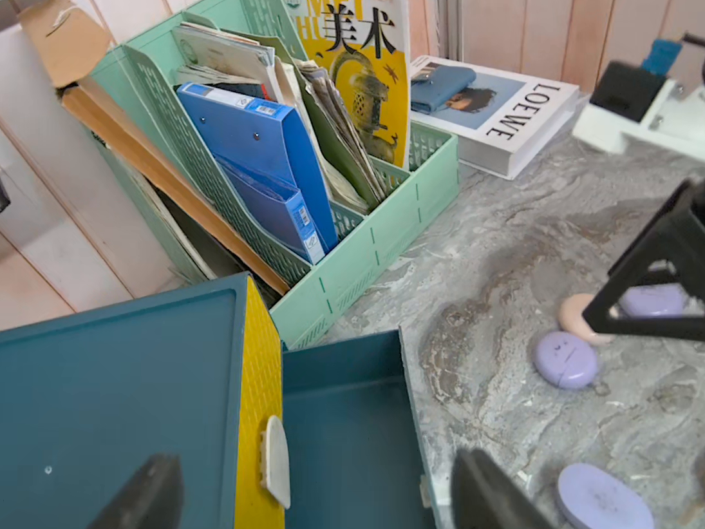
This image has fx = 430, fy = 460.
Where should a text box go to avoid covering the lilac case at (611,514), left or right?
A) left
B) right
Answer:
A) left
Swinging the camera left or right would put the lilac case at (611,514) closer to the centre of view. Which is it?
A) right
B) left
Answer:
A) right
